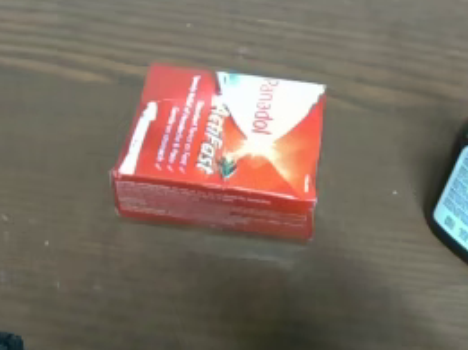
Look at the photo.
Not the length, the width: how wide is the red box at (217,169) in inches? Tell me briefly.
3.1 inches or so.
